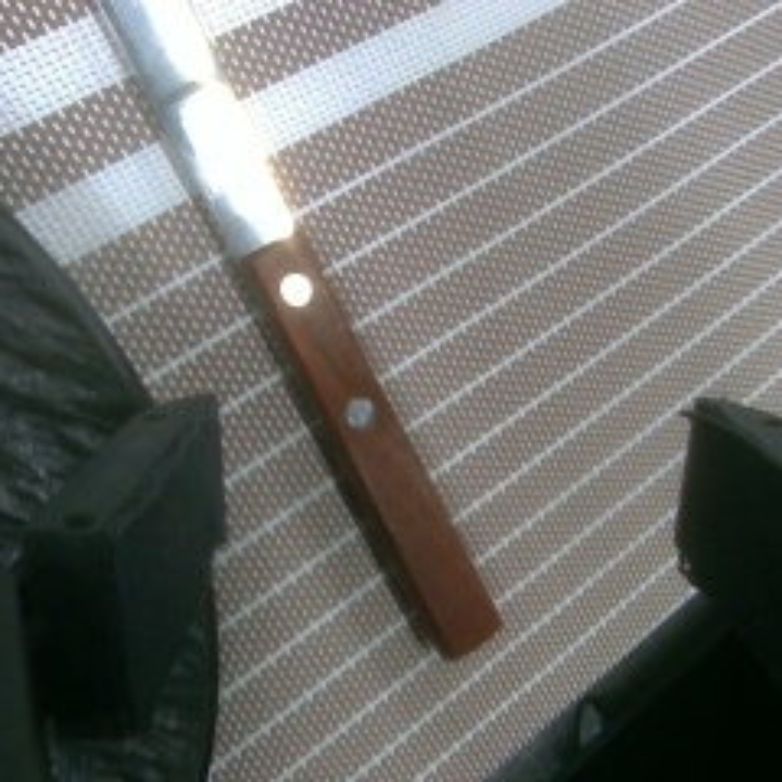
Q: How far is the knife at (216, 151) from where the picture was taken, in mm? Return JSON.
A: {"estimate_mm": 129}
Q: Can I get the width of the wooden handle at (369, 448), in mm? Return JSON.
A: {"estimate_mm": 14}
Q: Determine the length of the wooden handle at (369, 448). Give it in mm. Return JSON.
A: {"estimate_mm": 95}
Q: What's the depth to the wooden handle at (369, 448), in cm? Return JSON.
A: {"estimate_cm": 14.1}
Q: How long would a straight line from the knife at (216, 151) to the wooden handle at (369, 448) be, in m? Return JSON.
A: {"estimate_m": 0.063}
